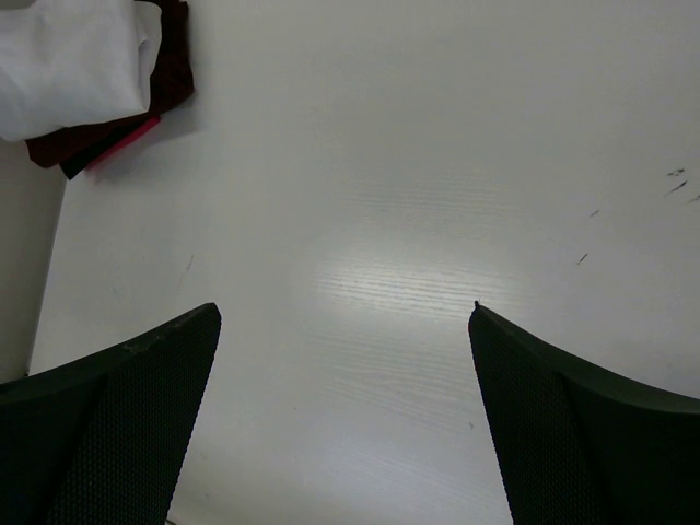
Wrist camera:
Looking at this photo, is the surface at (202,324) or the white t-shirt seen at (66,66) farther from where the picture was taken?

white t-shirt seen at (66,66)

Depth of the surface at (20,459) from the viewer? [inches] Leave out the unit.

2.5

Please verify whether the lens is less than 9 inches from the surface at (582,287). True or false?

false

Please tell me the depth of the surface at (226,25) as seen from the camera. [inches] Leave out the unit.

22.0

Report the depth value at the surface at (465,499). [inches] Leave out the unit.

13.5

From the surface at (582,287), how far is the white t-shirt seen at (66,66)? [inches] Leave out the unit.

23.4

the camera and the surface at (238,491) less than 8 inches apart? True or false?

false

